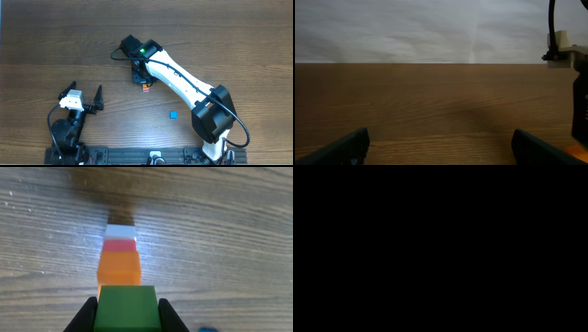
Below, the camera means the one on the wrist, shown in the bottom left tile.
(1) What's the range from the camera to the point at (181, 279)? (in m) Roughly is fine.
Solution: 0.22
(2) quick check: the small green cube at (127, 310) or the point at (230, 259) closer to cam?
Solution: small green cube at (127, 310)
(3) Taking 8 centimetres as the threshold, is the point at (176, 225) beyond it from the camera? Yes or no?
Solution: yes
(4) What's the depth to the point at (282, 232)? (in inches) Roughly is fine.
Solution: 8
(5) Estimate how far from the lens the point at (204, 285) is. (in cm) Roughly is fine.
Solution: 23
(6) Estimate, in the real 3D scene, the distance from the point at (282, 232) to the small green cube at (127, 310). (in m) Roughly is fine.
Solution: 0.19
